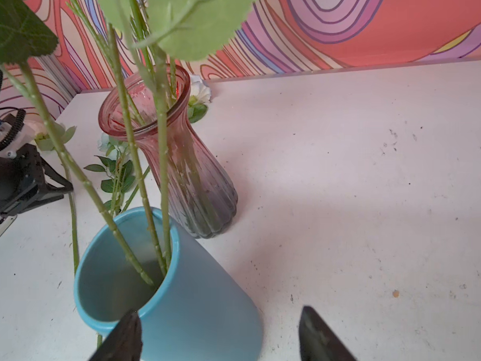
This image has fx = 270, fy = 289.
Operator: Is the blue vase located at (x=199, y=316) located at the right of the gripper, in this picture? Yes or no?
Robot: No.
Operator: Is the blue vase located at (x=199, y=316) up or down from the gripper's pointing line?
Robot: Down.
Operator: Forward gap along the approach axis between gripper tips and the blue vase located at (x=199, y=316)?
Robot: 5.4 centimetres.
